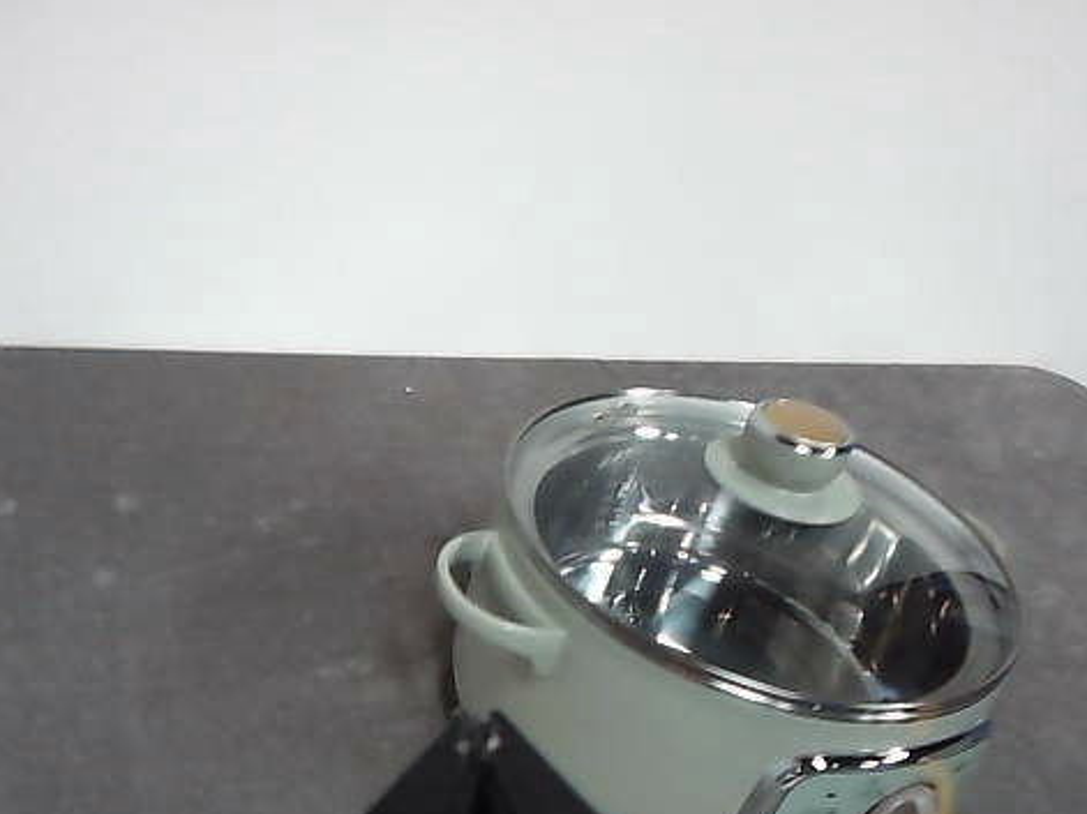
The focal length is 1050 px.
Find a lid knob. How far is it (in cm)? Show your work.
Pixel: (781, 464)
Opposite edges: (707, 462), (843, 462)
Span in pixels = 843 - 707 = 136 px
True span ≈ 5.7 cm
Distance from the camera = focal length * true span / span in pixels = 1050 * 5.7 / 136 = 44.0 cm
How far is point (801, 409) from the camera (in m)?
0.46
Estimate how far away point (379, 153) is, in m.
0.76
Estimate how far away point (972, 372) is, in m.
1.06
